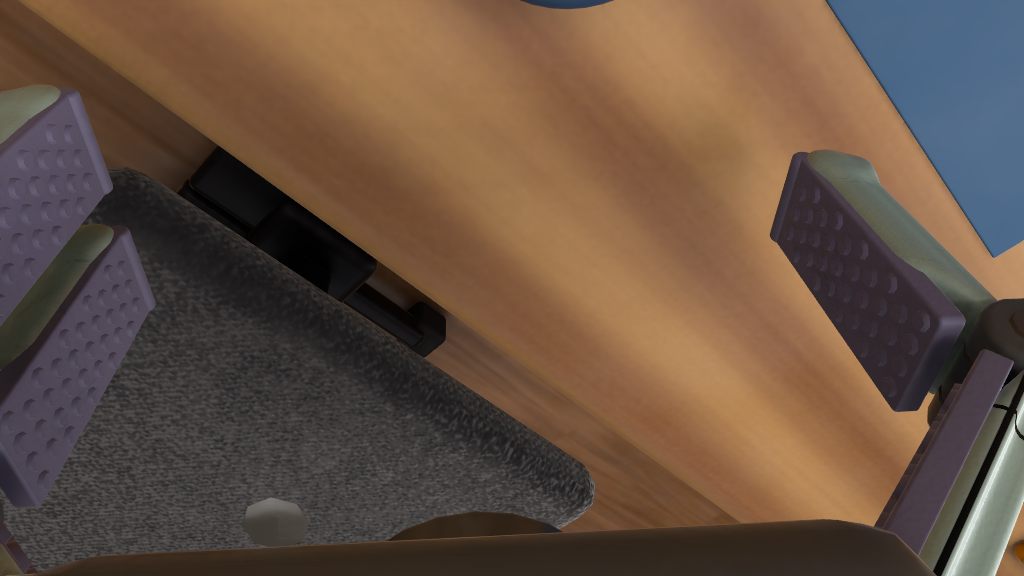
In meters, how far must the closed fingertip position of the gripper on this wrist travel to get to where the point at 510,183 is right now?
0.034

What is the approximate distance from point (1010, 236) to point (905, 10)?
7.4cm

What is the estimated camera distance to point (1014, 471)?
78 mm

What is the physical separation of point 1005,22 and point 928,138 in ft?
0.087

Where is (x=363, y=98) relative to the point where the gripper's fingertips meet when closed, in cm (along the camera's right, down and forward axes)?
(-2.2, -2.3, 1.7)

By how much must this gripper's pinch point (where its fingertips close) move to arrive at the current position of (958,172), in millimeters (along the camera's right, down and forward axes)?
(115, -11, 37)

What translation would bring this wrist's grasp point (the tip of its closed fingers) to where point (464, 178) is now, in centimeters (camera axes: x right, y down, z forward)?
(-0.1, -0.8, 3.0)

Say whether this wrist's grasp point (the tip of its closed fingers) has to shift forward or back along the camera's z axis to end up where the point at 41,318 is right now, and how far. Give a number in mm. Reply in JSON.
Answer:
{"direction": "back", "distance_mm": 24}

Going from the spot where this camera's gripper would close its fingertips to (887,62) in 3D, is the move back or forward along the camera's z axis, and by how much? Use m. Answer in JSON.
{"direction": "forward", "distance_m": 0.019}

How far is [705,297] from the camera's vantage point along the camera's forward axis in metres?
0.188

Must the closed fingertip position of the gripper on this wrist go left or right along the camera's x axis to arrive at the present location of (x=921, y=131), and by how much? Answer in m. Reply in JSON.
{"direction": "right", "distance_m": 0.102}

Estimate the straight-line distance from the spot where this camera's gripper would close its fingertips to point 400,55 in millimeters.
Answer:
35

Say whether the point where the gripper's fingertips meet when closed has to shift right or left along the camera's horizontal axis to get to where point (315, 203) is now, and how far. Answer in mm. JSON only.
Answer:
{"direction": "left", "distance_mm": 36}

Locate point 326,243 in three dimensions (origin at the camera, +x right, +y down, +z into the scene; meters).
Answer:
(-0.244, -0.059, 0.938)

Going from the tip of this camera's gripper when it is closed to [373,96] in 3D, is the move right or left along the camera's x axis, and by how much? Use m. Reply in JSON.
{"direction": "left", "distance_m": 0.019}

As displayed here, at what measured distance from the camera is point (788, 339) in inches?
7.83

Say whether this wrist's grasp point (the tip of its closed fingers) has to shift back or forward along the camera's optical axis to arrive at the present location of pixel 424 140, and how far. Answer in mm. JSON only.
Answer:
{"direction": "forward", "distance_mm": 24}

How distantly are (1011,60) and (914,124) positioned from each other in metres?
0.022

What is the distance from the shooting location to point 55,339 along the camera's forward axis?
0.351 feet

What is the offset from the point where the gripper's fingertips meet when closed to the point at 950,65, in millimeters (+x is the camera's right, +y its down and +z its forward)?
(103, -31, 20)
